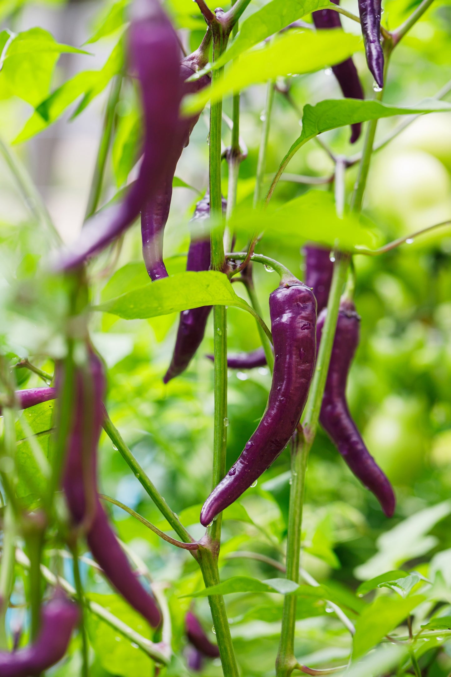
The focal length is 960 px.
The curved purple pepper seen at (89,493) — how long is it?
3.5 inches, roughly.
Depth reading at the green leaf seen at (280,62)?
I'd estimate 12.7 inches.
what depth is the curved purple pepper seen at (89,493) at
It's roughly 12.4 inches from the lens.
